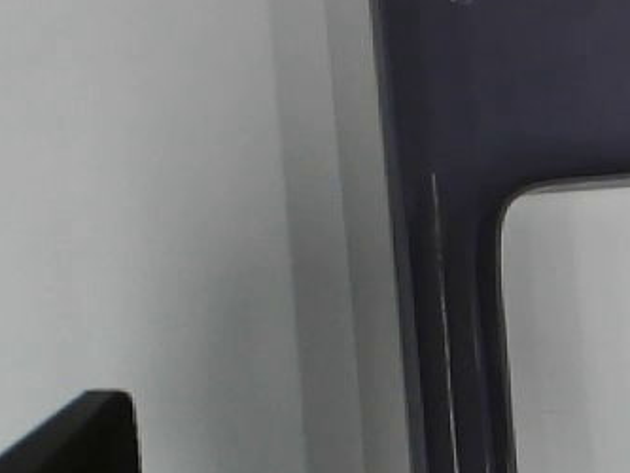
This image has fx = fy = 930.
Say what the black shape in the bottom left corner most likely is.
It is most likely the tip of one of the gripper's own fingers.
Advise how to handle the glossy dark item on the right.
Touch it gently and avoid scraping it, since its smooth, shiny surface could get scratched.
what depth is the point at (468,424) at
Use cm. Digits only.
28.2
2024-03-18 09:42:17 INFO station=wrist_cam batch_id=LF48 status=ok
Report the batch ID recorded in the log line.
LF48
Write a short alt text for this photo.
A blurry close-up of a plain grey surface beside a dark panel that has a rounded-corner pale area.
